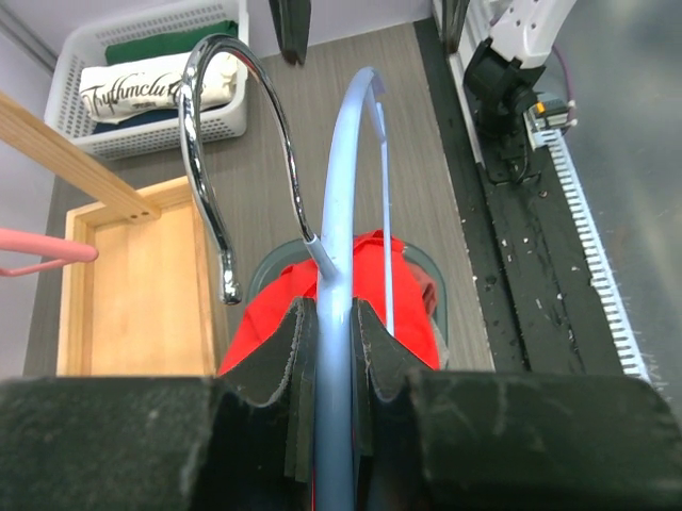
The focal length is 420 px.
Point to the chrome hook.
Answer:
(191,128)

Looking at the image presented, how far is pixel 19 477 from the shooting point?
0.030m

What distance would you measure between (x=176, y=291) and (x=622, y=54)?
2.550 ft

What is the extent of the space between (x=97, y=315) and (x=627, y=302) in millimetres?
753

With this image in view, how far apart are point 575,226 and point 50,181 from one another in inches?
34.99

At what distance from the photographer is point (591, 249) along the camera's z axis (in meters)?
0.546

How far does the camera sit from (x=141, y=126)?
25.62 inches

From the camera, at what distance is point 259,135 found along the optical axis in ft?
2.357

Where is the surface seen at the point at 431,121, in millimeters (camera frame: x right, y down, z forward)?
(142, -217, 666)

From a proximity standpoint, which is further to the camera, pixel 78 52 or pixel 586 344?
pixel 78 52

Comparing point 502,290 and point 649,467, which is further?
point 502,290

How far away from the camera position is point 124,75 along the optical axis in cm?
67.0

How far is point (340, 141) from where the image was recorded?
0.166 m

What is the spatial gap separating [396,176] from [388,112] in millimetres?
122

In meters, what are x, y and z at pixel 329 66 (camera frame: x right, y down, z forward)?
(-0.022, -0.341, 0.743)

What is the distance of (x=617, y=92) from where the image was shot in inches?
24.32

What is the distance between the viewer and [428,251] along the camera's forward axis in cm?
59.2

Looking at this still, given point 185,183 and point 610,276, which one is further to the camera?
point 185,183
